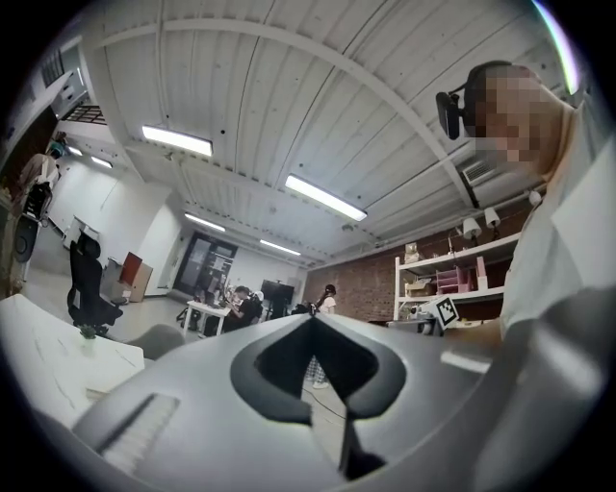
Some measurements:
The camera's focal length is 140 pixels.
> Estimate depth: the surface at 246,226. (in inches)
It's about 162.0 inches away.
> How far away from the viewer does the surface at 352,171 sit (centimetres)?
The depth is 184.3 centimetres.
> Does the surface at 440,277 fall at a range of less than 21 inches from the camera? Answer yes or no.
no
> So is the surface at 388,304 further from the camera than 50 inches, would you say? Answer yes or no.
yes
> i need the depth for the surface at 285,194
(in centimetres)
Somewhere near 252.4 centimetres.
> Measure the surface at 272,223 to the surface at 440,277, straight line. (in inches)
Approximately 140.4 inches.
